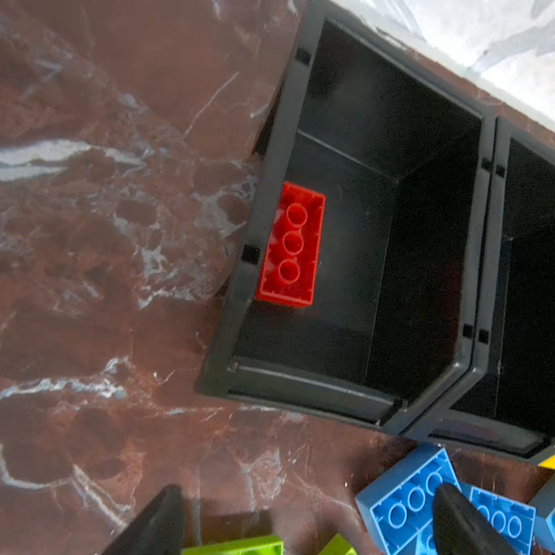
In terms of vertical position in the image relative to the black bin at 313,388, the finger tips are further down.
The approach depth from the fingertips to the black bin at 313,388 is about 8cm.
